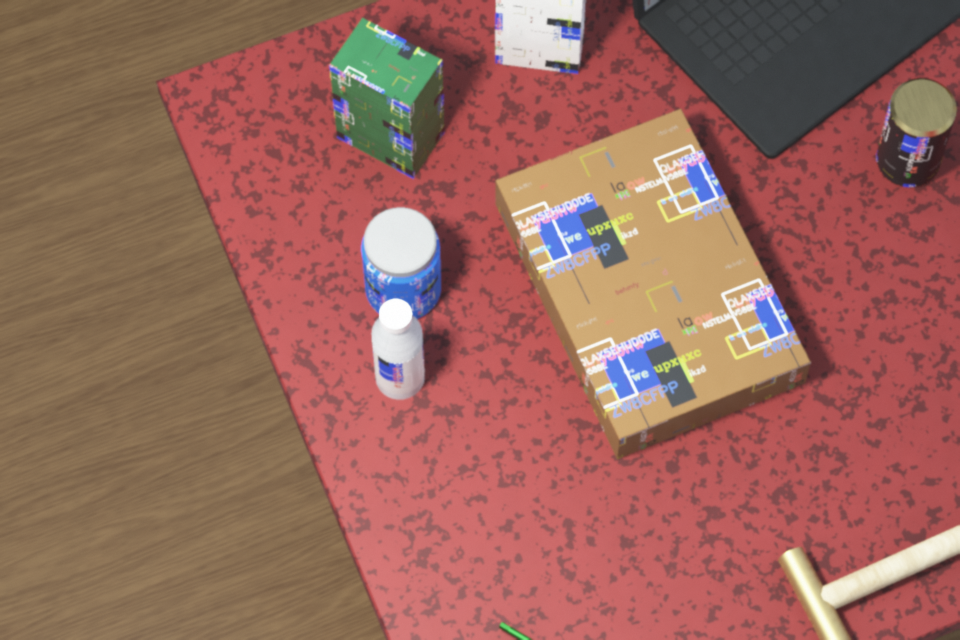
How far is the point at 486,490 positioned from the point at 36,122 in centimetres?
141.9

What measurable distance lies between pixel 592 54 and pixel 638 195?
20.3 cm

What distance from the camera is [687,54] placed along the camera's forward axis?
10.269 ft

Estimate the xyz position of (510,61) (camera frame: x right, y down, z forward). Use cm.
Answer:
(3.2, -26.9, 313.1)

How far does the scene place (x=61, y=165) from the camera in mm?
4125

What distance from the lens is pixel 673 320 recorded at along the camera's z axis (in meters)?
2.962

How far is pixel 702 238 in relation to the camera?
9.833 feet

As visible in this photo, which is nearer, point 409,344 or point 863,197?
point 409,344

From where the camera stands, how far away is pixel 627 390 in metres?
2.932

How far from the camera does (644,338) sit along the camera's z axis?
2954 mm

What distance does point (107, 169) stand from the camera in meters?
4.122

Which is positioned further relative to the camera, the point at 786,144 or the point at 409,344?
the point at 786,144

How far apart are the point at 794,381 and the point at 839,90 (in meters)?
0.333

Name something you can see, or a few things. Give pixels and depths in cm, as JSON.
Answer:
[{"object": "can", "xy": [916, 132], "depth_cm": 297.1}, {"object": "bottle", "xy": [398, 351], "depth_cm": 288.4}]

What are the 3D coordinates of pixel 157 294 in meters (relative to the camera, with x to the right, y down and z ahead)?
(-0.434, -0.034, 4.047)

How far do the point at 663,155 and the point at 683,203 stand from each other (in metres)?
0.057

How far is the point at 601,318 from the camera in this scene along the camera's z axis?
2963 millimetres
